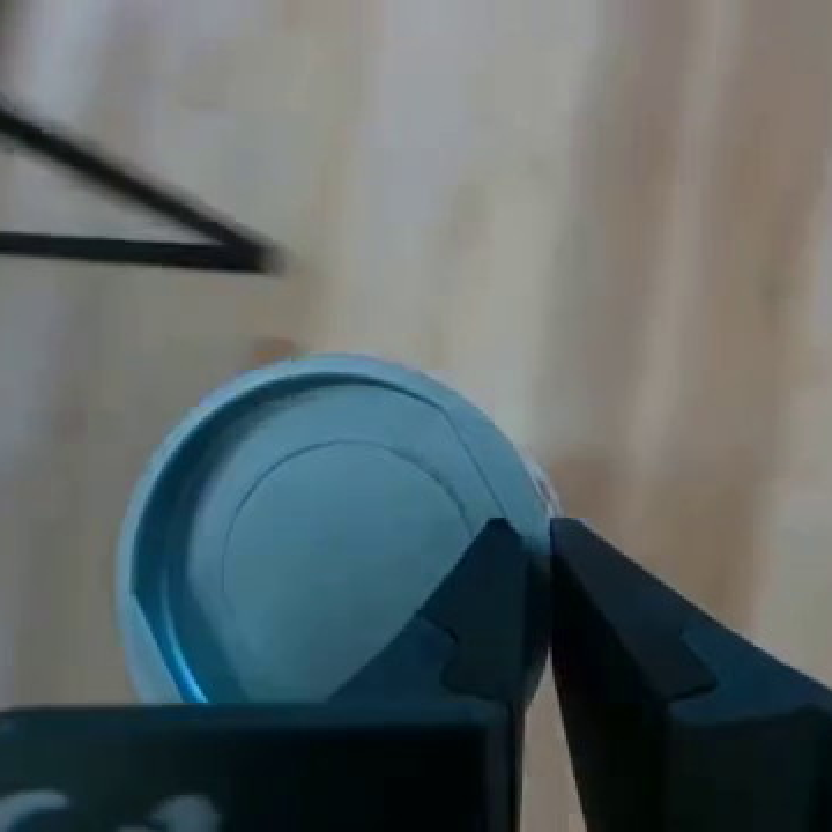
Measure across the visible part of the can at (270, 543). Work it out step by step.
Real size ≈ 6.5 cm
Opposite edges: (123, 627), (489, 419)
Size in pixels = √((489 − 123)² + (627 − 419)²) = 421 px
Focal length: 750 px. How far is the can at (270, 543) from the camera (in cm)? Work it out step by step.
Depth = focal length × real size ÷ size in pixels = 750 × 6.5 ÷ 421 = 11.6 cm
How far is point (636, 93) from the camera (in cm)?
25.8
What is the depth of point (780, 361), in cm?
23.4
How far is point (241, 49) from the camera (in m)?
0.32
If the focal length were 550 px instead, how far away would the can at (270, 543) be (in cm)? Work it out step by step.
Depth = focal length × real size ÷ size in pixels = 550 × 6.5 ÷ 421 = 8.5 cm
